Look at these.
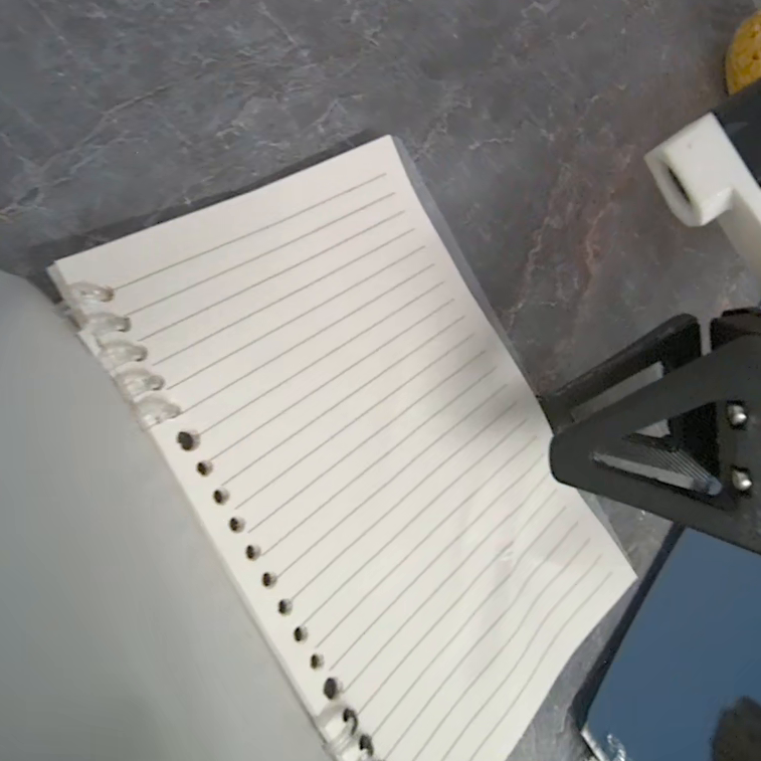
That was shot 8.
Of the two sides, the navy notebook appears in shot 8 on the right.
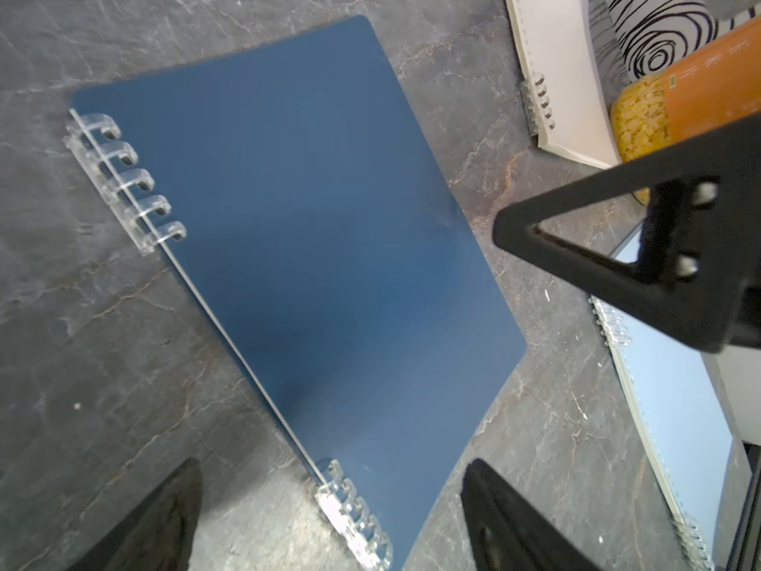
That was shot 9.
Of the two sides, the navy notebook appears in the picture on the left.
